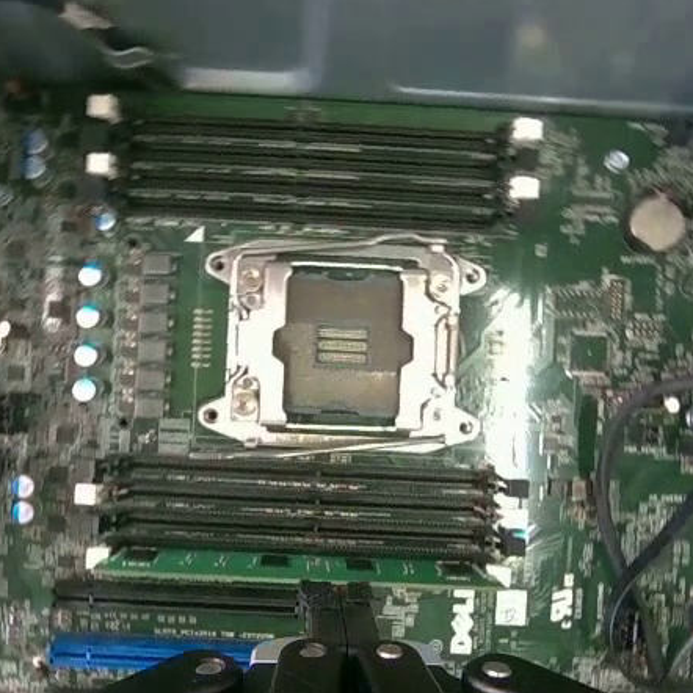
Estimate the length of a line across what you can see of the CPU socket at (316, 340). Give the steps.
True size: about 8.4 cm
Edge pixels: (228, 337), (456, 347)
Apparent size = sqrt((456 - 228)^2 + (347 - 337)^2) = 228 px
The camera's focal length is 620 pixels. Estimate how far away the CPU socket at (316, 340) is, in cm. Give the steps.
Distance from the camera = focal length * true size / apparent size = 620 * 8.4 / 228 = 22.8 cm
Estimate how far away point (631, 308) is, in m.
0.23
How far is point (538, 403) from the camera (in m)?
0.23
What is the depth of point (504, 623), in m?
0.23
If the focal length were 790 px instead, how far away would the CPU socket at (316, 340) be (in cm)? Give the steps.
Distance from the camera = focal length * true size / apparent size = 790 * 8.4 / 228 = 29.1 cm
